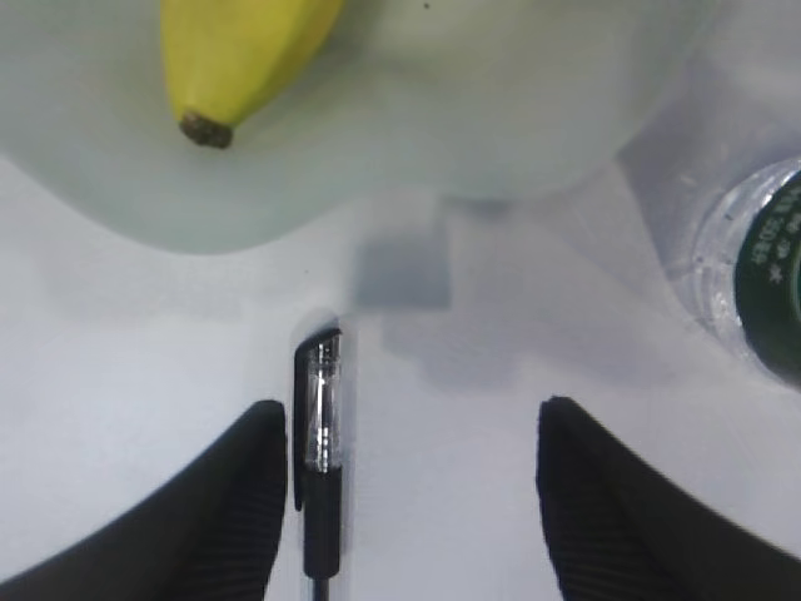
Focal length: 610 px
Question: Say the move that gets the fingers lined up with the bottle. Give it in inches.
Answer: 3.0 right, 0.7 up

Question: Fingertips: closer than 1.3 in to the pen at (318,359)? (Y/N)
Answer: N.

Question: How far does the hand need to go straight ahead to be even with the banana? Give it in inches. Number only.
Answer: 0.9

